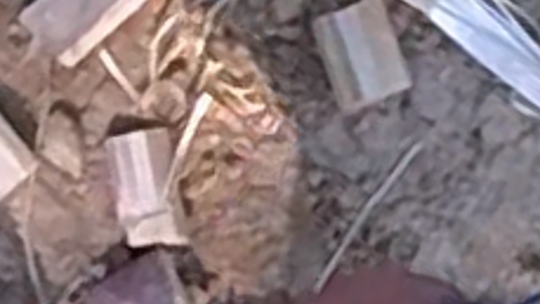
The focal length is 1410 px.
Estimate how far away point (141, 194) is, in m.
0.677
